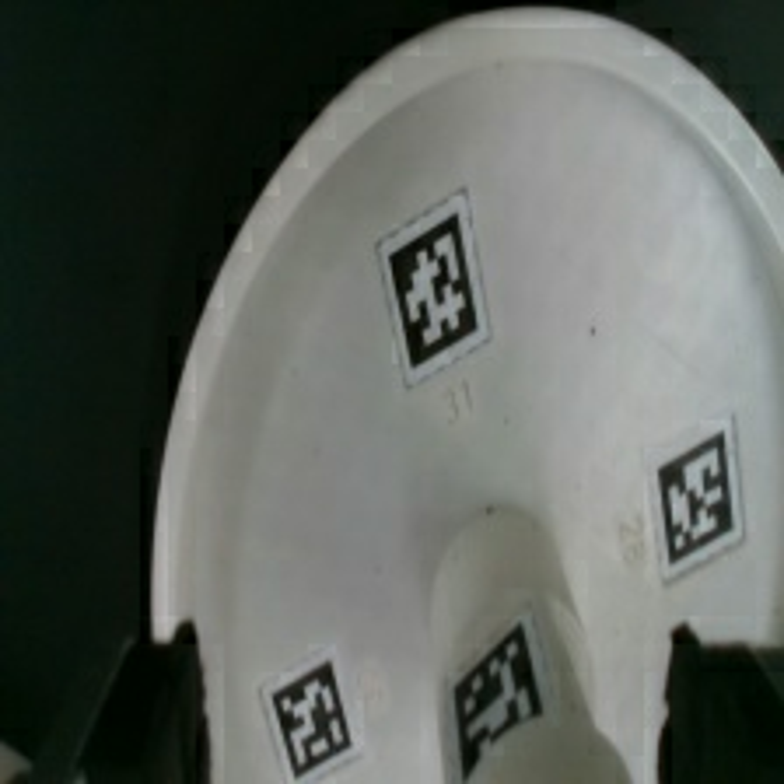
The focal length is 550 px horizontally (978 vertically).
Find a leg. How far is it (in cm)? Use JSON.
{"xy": [526, 649], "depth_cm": 13.5}
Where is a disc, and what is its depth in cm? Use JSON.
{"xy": [386, 421], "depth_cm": 16.3}
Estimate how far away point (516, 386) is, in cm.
16.2
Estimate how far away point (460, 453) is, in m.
0.166
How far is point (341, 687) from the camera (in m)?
0.180
